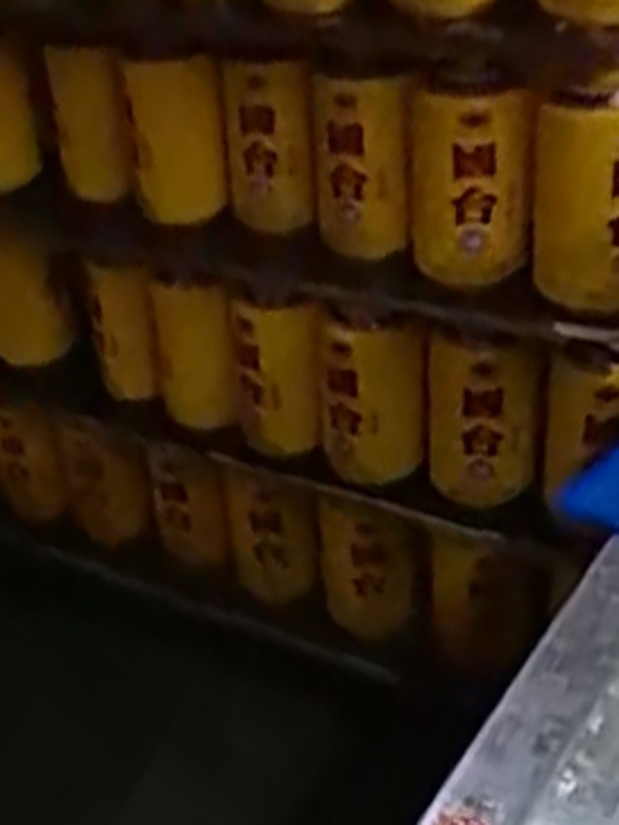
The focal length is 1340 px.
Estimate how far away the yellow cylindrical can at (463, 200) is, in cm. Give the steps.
Edges: (471, 93), (469, 289)
Physical span ≈ 13.9 cm
Span in the image = √((471 − 469)² + (289 − 93)²) = 196 px
Distance = focal length × physical span / span in the image = 1340 × 13.9 / 196 = 95.0 cm
